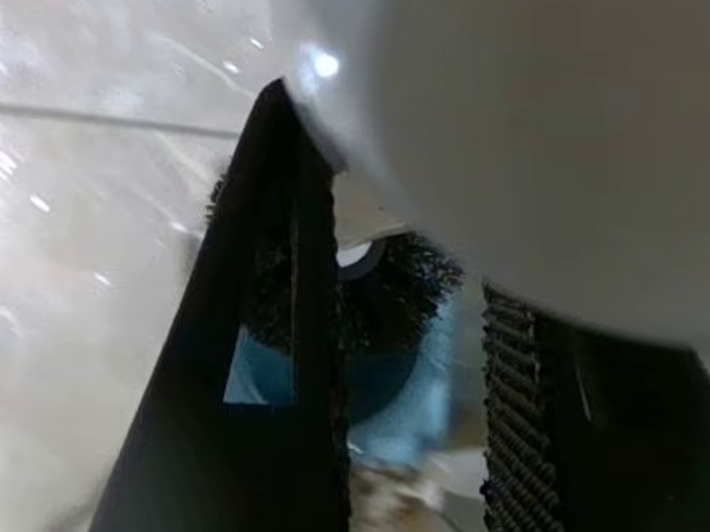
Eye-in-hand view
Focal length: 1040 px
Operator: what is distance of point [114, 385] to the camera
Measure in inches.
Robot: 23.0 inches
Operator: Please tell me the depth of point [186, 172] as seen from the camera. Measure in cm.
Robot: 58.8 centimetres
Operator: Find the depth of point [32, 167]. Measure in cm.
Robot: 57.5 centimetres
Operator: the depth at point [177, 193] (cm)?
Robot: 58.7 centimetres
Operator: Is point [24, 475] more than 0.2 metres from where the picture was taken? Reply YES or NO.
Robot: YES
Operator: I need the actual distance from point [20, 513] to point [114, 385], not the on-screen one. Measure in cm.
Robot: 8.6 centimetres
